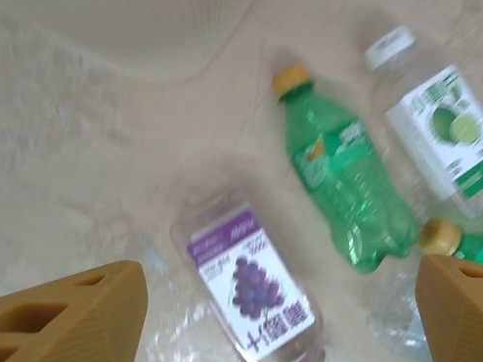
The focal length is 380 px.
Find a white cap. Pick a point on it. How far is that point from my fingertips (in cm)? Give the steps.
Where the fingertips would meet: at (278, 275), depth ≈ 9.4 cm
White cap: at (401, 38), depth ≈ 29.7 cm
Ahead = object depth - fingertip depth = 29.7 - 9.4 = 20.3 cm
Right of the fingertips ≈ 9.8 cm
Down from the fingertips ≈ -11.1 cm
Total distance = √(ahead² + right² + down²) = √(20.3² + 9.8² + (-11.1)²) = 25.1 cm
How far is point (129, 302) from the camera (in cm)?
8.6
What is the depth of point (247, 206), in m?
0.274
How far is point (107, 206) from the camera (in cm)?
30.1
